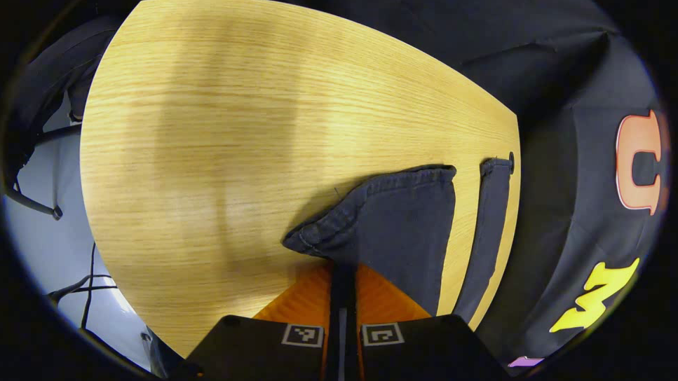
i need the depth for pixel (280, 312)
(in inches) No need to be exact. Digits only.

3

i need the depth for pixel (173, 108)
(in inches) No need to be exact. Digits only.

4

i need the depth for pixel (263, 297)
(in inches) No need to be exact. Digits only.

5

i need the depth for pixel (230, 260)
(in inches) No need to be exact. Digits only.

5

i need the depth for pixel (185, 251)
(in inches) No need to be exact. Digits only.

4

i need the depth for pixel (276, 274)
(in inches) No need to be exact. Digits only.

6

